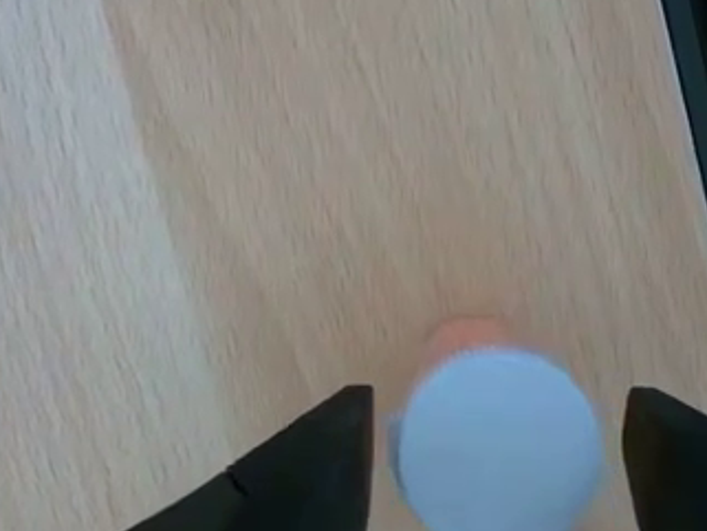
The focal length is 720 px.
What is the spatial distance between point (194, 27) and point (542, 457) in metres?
0.116

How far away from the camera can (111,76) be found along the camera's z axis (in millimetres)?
159

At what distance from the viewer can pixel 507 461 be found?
89mm

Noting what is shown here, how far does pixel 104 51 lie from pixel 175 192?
0.033m

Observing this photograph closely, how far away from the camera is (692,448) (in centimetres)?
7.8

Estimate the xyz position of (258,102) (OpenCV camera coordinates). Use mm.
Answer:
(-19, -34, 156)

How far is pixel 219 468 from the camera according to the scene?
0.159m

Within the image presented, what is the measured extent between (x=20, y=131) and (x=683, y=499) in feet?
0.482

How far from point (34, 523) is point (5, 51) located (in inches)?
4.01

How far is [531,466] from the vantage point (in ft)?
0.292

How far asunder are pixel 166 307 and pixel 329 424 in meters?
0.078

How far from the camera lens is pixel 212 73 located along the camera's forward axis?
0.157 metres

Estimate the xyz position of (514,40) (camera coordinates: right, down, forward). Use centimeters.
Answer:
(3.4, -4.7, 15.0)

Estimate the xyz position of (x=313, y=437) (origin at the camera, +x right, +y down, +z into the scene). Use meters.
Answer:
(-0.005, 0.021, 0.086)

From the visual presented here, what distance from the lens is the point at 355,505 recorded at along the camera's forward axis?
0.092 meters

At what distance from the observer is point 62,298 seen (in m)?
0.161

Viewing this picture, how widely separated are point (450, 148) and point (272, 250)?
0.144ft

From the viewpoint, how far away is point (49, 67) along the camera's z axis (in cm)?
16.0
